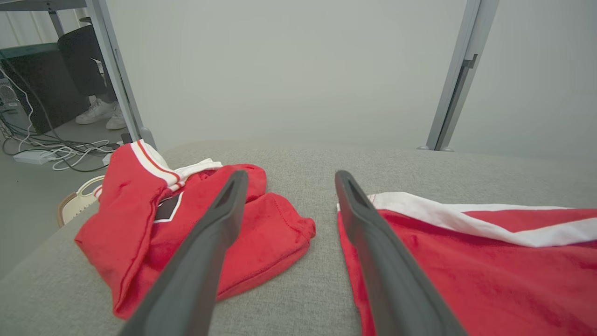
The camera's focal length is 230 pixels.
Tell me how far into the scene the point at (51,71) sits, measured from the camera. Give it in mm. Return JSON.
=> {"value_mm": 1330}
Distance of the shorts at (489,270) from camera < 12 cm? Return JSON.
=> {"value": false}
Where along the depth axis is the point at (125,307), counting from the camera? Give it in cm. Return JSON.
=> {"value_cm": 15.2}
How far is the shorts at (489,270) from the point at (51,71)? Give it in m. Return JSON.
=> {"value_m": 2.149}
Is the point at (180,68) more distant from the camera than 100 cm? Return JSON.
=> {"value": false}
